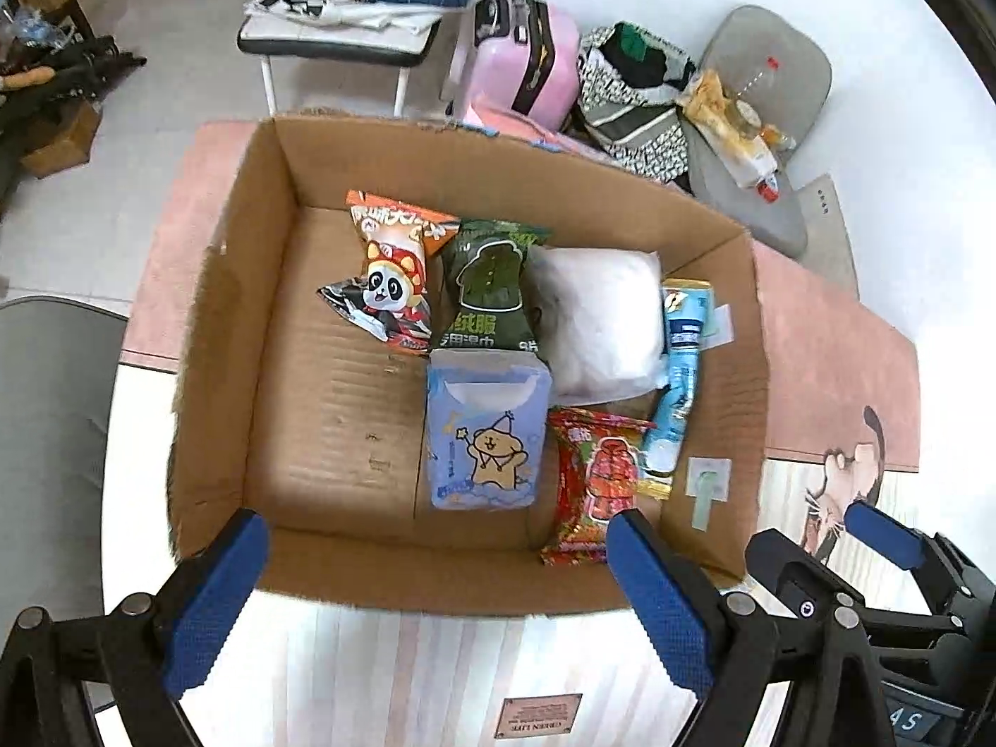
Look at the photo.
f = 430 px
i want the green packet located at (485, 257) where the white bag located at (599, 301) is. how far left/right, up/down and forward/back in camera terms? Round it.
Right: 7 cm, down: 3 cm and back: 2 cm
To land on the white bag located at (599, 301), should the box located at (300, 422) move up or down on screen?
Up
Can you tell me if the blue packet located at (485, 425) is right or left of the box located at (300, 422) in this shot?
Right
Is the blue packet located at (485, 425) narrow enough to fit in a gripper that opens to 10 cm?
Yes
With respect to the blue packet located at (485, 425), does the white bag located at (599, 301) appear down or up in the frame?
Up
